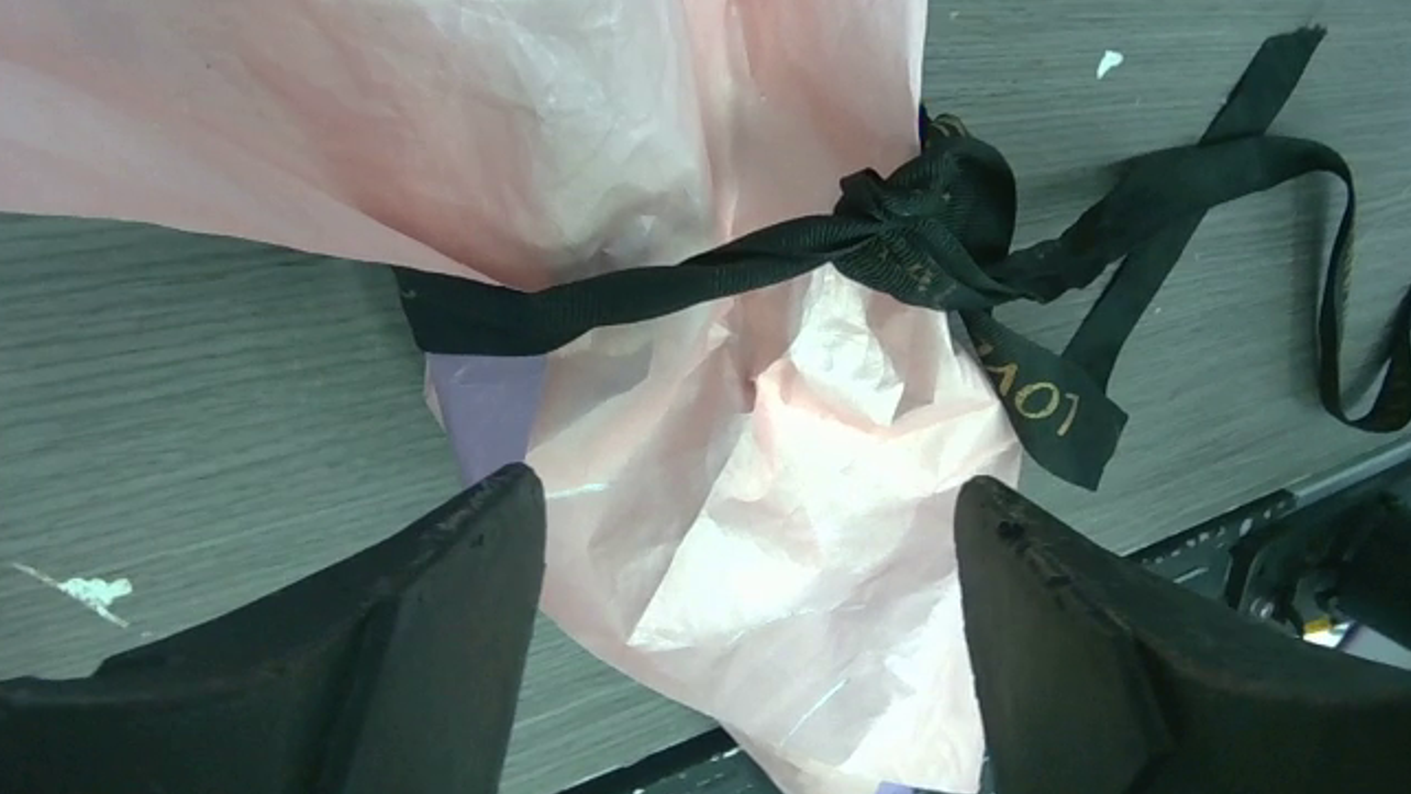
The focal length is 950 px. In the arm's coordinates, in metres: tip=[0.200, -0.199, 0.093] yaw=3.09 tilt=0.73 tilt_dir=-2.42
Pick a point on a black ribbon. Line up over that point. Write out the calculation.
Black ribbon: at (913, 234)
Spot straight below the gripper: (640, 400)
Gap right in the picture ≈ 0.038 m
Gap up in the picture ≈ 0.033 m
Picture right, in the arm's axes = (cos(yaw), sin(yaw)) = (cos(3.09), sin(3.09)) = (-0.999, 0.052)
Picture up, in the arm's axes = (-sin(yaw), cos(yaw)) = (-0.052, -0.999)
Move = gap right × picture right + gap up × picture up = 0.038 × (-0.999, 0.052) + 0.033 × (-0.052, -0.999) = (-0.040, -0.031) m
Goal = tip + move = (0.200, -0.199) + (-0.040, -0.031) = (0.160, -0.230) m
Distance to move = √((-0.040)² + (-0.031)²) = 0.051 m
Lined up before moving (within 0.02 m)? 0.051 ≥ 0.02, so no
